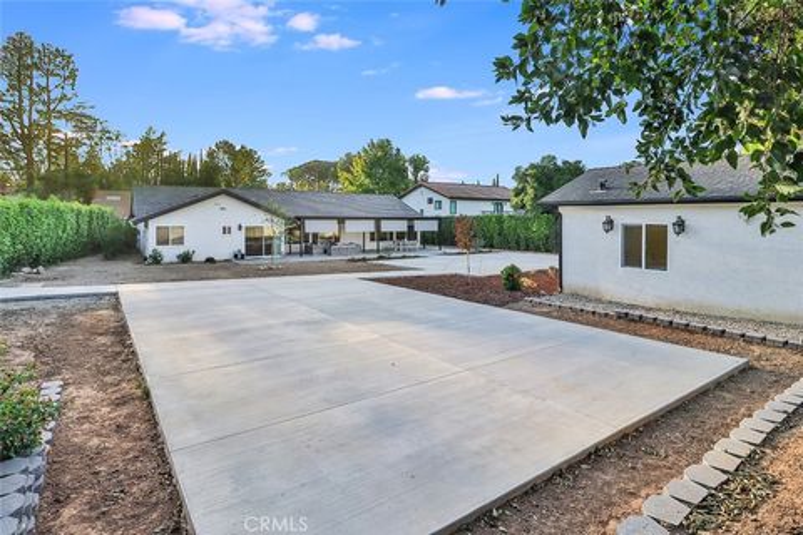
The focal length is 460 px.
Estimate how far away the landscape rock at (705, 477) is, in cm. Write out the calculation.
Edges: (687, 467), (722, 483)
Physical size ~ 27.8 cm
Size in the image = sqrt((722 - 687)**2 + (483 - 467)**2) = 38 px
Depth = focal length * physical size / size in the image = 460 * 27.8 / 38 = 336.5 cm
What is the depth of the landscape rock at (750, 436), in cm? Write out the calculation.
Edges: (731, 430), (763, 440)
Physical size ~ 28.8 cm
Size in the image = sqrt((763 - 731)**2 + (440 - 430)**2) = 34 px
Depth = focal length * physical size / size in the image = 460 * 28.8 / 34 = 389.6 cm
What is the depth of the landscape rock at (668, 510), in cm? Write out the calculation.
Edges: (646, 499), (684, 519)
Physical size ~ 27.7 cm
Size in the image = sqrt((684 - 646)**2 + (519 - 499)**2) = 43 px
Depth = focal length * physical size / size in the image = 460 * 27.7 / 43 = 296.3 cm
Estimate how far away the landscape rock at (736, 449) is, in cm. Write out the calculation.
Edges: (717, 441), (751, 453)
Physical size ~ 29.1 cm
Size in the image = sqrt((751 - 717)**2 + (453 - 441)**2) = 36 px
Depth = focal length * physical size / size in the image = 460 * 29.1 / 36 = 371.8 cm
